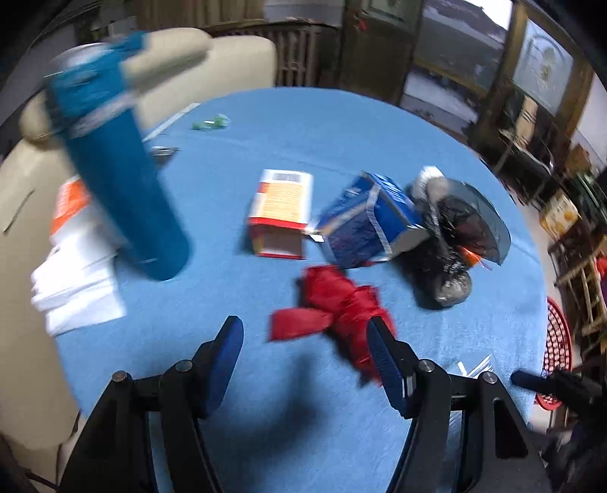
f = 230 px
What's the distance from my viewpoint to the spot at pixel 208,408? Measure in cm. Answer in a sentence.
The camera sees the spot at pixel 208,408 at a depth of 6.3 centimetres.
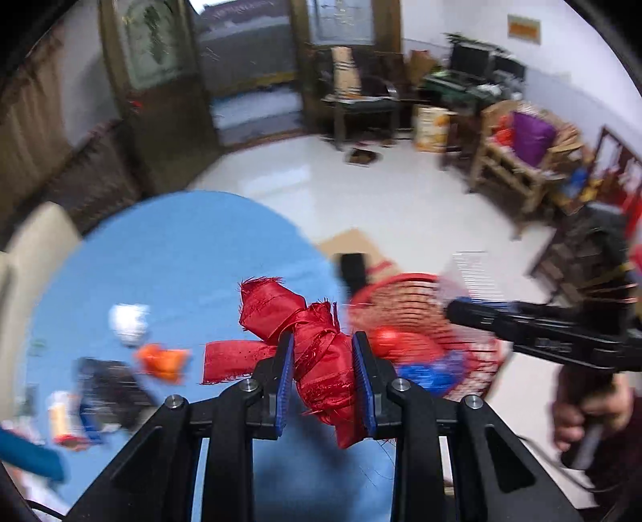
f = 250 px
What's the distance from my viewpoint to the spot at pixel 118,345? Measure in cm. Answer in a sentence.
The camera sees the spot at pixel 118,345 at a depth of 28.8 centimetres.
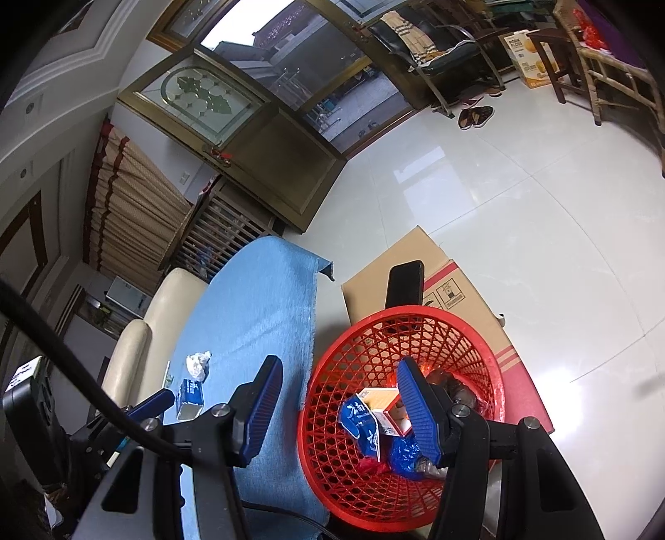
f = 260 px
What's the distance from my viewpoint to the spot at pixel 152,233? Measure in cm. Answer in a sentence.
The camera sees the spot at pixel 152,233 at a depth of 275.9 centimetres.
